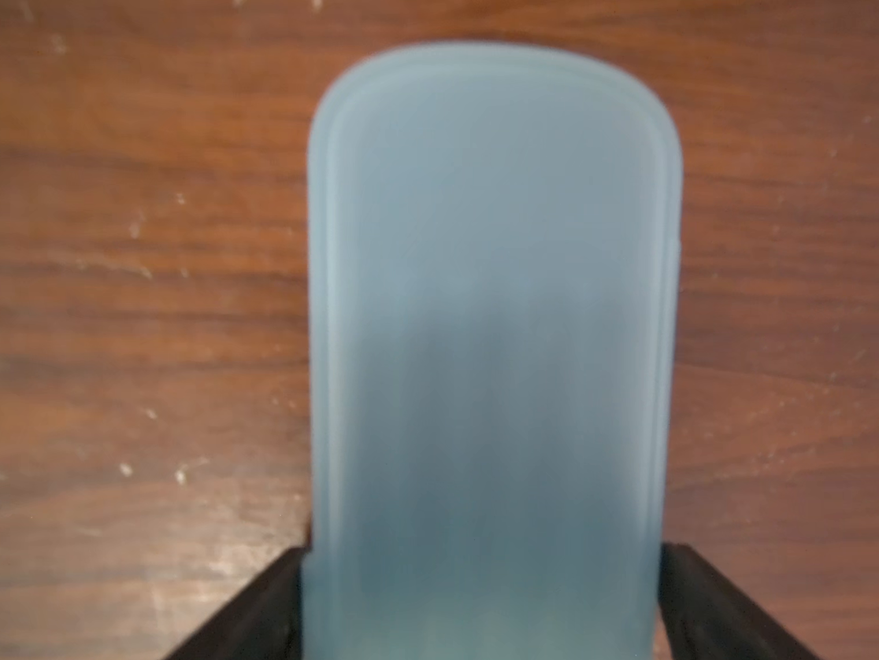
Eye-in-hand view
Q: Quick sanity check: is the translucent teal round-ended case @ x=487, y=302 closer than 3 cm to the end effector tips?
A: No
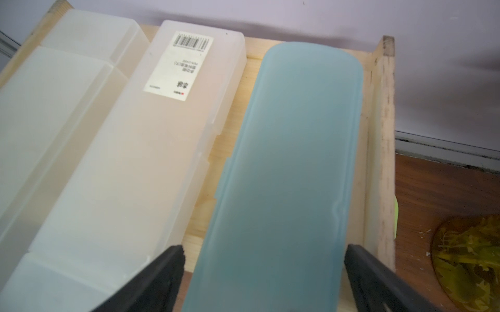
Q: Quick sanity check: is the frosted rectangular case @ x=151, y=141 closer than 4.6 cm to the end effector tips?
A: No
